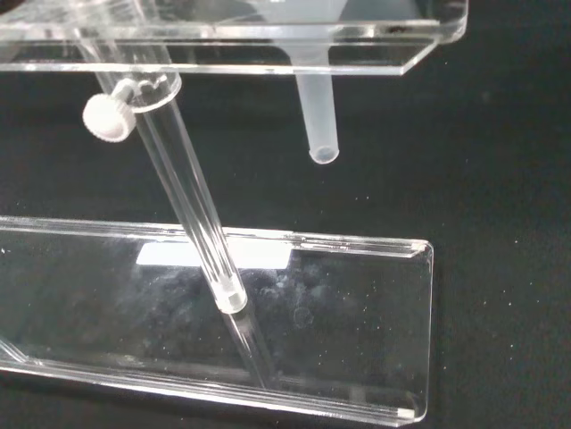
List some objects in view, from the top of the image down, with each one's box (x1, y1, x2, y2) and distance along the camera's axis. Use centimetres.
clear acrylic funnel stand: [0, 0, 468, 426], 26.7 cm
translucent plastic funnel: [252, 0, 347, 164], 16.9 cm

